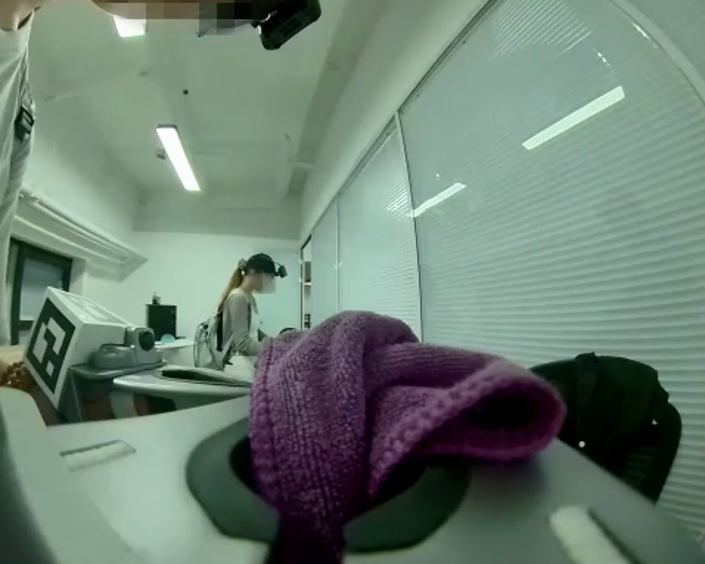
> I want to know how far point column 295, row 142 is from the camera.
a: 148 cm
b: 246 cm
b
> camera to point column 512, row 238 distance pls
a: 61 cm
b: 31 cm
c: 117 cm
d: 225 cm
a
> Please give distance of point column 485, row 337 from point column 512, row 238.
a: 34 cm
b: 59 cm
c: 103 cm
a
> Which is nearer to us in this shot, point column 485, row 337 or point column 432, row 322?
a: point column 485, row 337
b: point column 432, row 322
a
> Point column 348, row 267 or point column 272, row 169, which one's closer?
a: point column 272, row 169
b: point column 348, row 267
b
